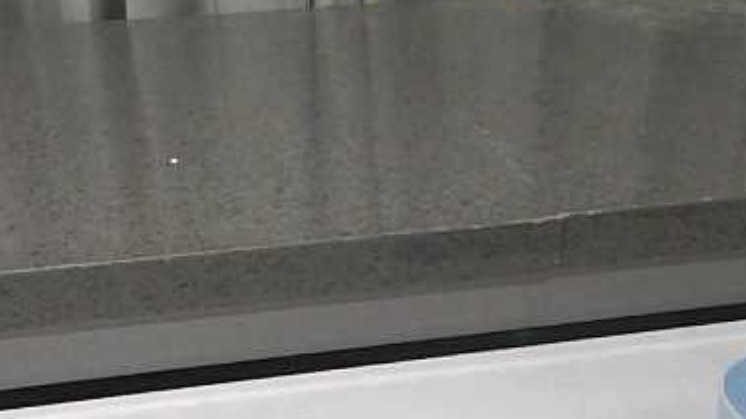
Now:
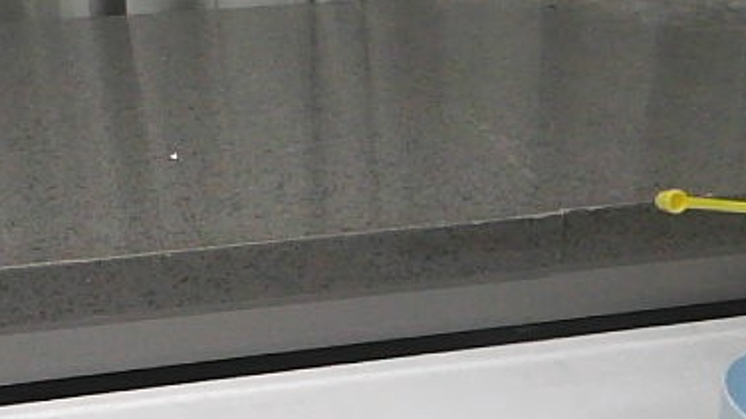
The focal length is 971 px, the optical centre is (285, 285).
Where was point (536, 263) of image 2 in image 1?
[535, 267]
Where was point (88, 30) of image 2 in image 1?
[88, 35]
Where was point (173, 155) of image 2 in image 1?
[173, 160]
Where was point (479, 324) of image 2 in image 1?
[478, 328]
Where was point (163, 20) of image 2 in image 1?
[163, 25]
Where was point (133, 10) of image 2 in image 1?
[133, 15]
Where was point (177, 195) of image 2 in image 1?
[177, 199]
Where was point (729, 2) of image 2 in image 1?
[727, 7]
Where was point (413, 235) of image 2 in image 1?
[412, 239]
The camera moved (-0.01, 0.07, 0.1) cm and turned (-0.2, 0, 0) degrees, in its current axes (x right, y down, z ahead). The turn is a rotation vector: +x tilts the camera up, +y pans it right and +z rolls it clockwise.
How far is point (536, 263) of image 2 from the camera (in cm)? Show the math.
Match in image 1: (535, 267)
Lens distortion: small
Corrected for the turn = (535, 267) rotated by (0.2, 0, 0) degrees = (535, 264)
Shift in x = 535 - 536 = -1 px, too small to triangulate
Depth by eye ≈ 62.0 cm
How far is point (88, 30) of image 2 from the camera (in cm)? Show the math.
Match in image 1: (88, 35)
Lens distortion: small
Corrected for the turn = (88, 35) rotated by (0.2, 0, 0) degrees = (88, 31)
Shift in y = 31 - 30 = 1 px, too small to triangulate
Depth by eye ≈ 105.9 cm
